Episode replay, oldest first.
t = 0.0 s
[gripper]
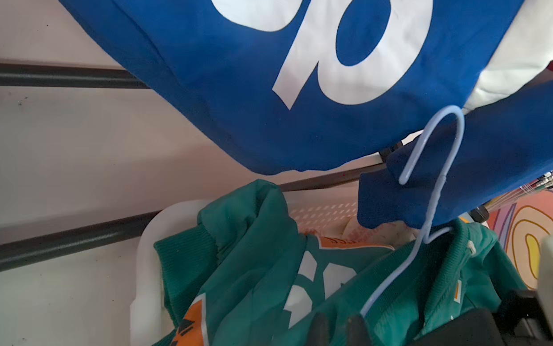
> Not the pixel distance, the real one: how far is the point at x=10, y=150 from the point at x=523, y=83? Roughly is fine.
41 cm.
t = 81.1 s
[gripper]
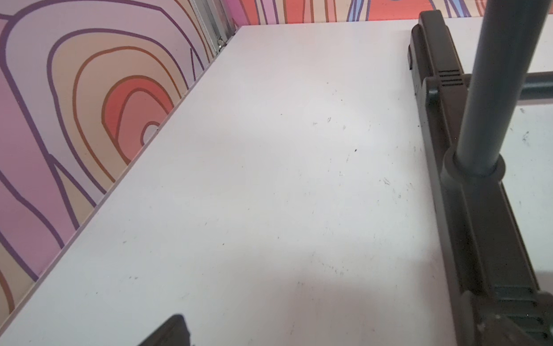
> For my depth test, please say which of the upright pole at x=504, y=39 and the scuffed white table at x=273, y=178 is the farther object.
The scuffed white table.
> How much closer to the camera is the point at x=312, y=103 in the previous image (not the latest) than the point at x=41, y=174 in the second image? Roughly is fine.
8 cm.
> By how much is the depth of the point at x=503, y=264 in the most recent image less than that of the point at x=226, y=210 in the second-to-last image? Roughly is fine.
13 cm.
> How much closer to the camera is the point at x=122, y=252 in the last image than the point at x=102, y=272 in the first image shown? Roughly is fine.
7 cm.
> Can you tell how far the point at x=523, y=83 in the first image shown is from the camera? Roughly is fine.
14 cm.
